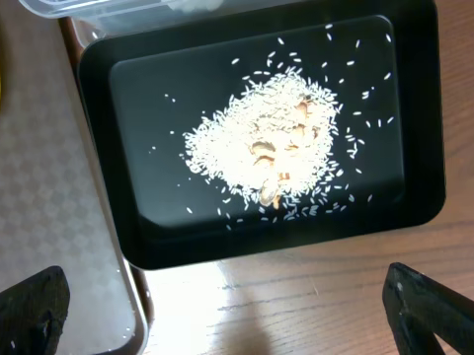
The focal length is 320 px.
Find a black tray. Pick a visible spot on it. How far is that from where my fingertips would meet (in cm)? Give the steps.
Where the fingertips would meet: at (218, 293), depth: about 9.5 cm
Black tray: at (139, 67), depth: about 27.7 cm
Forward = object depth - fingertip depth = 27.7 - 9.5 = 18.2 cm
Right of the fingertips: about -6.9 cm
Down from the fingertips: about -12.9 cm
Total distance = sqrt(forward^2 + right^2 + down^2) = sqrt(18.2^2 + (-6.9)^2 + (-12.9)^2) = 23.4 cm
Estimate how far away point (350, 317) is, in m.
0.327
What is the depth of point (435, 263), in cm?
31.9
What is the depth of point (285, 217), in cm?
30.4
